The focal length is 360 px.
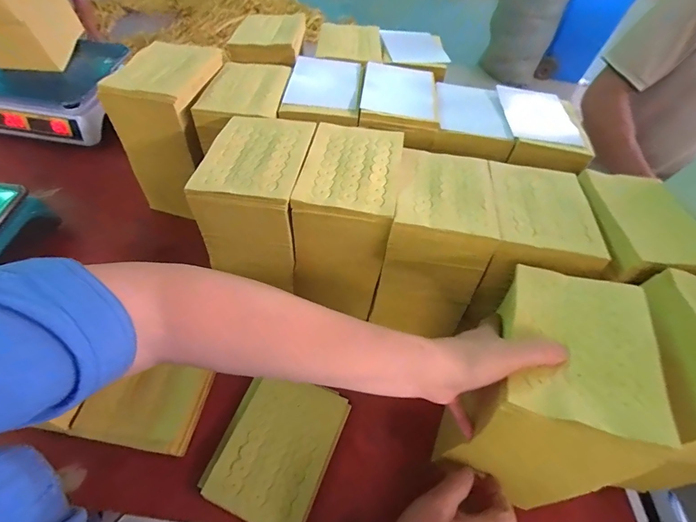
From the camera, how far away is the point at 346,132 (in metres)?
0.483

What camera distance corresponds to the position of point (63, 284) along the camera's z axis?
20.9 centimetres

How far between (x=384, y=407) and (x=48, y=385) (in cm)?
38.4

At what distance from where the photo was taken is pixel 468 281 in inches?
17.25

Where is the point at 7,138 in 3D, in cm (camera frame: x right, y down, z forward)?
(-64.8, -23.4, 68.0)

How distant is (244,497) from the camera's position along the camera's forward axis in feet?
1.306

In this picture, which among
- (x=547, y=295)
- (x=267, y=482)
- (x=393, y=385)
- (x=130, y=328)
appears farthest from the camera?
(x=267, y=482)

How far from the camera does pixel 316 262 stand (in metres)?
0.478

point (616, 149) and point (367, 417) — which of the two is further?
point (616, 149)

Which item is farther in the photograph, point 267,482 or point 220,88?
point 220,88

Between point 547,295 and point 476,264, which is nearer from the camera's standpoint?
point 547,295

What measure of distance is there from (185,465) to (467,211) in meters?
0.451

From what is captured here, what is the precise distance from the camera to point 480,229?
1.296 ft

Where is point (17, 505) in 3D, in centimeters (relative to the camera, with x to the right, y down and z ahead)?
(-18.8, 13.9, 20.3)

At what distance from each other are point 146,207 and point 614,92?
3.169 ft

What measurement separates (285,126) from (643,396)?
0.468 meters

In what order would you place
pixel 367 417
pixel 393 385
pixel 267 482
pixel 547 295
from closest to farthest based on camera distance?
pixel 393 385 < pixel 547 295 < pixel 267 482 < pixel 367 417

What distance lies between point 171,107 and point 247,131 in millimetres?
111

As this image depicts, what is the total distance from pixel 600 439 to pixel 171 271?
13.77 inches

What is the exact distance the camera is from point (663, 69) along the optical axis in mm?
730

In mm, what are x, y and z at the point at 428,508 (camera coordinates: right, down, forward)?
(78, 242, 347)

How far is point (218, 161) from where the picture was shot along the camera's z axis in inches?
16.77

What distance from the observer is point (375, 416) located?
18.65 inches
